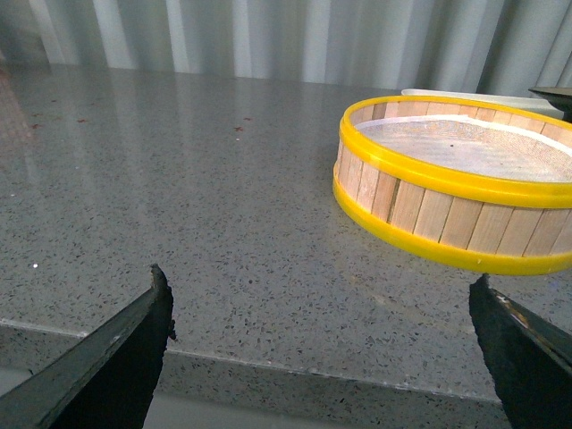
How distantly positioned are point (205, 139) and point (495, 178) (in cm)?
32.7

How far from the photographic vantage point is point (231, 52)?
2.507 feet

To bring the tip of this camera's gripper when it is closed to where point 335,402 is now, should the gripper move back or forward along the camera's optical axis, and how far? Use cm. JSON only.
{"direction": "forward", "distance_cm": 7.9}

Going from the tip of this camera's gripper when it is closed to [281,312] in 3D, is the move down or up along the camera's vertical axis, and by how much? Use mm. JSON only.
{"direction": "down", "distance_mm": 32}

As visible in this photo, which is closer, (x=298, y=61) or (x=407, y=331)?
(x=407, y=331)

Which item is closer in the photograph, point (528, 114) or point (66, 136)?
point (528, 114)

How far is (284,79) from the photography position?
2.562 ft

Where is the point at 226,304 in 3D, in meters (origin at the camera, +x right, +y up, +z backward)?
(-0.035, -0.050, -0.209)

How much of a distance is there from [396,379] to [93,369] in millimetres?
148

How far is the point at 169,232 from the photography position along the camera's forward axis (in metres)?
0.268

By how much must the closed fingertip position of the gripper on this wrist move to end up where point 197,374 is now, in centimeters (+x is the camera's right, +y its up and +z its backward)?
(-5.6, -6.0, -8.5)

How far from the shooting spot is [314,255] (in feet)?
0.825

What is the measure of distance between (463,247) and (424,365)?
0.094 m

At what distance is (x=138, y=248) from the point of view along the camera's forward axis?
0.821 ft

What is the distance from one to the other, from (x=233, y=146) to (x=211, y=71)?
17.76 inches

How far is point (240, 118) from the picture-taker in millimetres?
524

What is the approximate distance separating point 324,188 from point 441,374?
20.0cm

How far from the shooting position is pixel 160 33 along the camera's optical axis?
30.16 inches

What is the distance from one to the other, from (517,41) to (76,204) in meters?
0.797

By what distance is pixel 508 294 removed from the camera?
0.226 metres

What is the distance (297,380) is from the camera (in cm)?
17.7

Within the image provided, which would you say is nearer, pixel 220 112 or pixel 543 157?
pixel 543 157

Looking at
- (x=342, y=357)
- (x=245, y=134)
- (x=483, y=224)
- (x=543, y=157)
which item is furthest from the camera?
(x=245, y=134)

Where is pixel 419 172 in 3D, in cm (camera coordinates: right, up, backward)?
(8.6, 3.0, -22.9)

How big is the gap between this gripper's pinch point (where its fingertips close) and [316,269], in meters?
0.138

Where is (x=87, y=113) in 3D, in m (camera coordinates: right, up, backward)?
(-0.291, 0.156, -0.518)

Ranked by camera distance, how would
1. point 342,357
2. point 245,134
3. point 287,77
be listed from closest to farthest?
point 342,357
point 245,134
point 287,77
